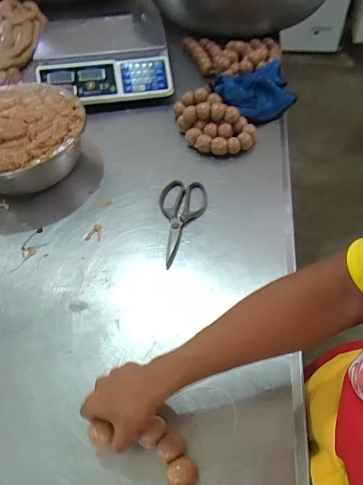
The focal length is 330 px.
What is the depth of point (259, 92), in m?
0.849
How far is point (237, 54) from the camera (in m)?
0.916
